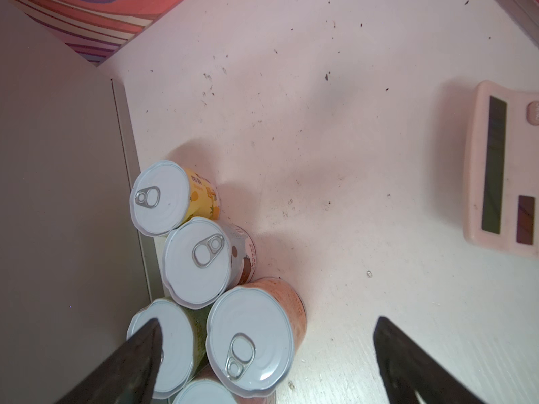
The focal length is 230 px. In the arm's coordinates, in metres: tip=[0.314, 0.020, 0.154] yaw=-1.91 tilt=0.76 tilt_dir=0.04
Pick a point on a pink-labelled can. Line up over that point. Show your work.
Pink-labelled can: at (204, 390)
Spot straight below the gripper: (309, 287)
Gap right in the picture ~ -0.079 m
Gap up in the picture ~ -0.070 m
Picture right, in the arm's axes = (cos(yaw), sin(yaw)) = (cos(-1.91), sin(-1.91)) = (-0.333, -0.943)
Picture up, in the arm's axes = (-sin(yaw), cos(yaw)) = (0.943, -0.333)
Move = gap right * picture right + gap up * picture up = -0.079 * (-0.333, -0.943) + (-0.070) * (0.943, -0.333) = (-0.040, 0.098) m
Goal = tip + move = (0.314, 0.020) + (-0.040, 0.098) = (0.274, 0.118) m
Length of the move = sqrt((-0.040)**2 + 0.098**2) = 0.106 m
Already lined up (within 0.02 m)? 0.106 >= 0.02, so no
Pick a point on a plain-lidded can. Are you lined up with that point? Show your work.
Plain-lidded can: at (208, 254)
Spot straight below the gripper: (309, 287)
Gap right in the picture ~ -0.080 m
Gap up in the picture ~ 0.030 m
Picture right, in the arm's axes = (cos(yaw), sin(yaw)) = (cos(-1.91), sin(-1.91)) = (-0.333, -0.943)
Picture up, in the arm's axes = (-sin(yaw), cos(yaw)) = (0.943, -0.333)
Move = gap right * picture right + gap up * picture up = -0.080 * (-0.333, -0.943) + 0.030 * (0.943, -0.333) = (0.055, 0.065) m
Goal = tip + move = (0.314, 0.020) + (0.055, 0.065) = (0.369, 0.085) m
Length of the move = sqrt(0.055**2 + 0.065**2) = 0.085 m
Lined up (within 0.02 m)? 0.085 >= 0.02, so no
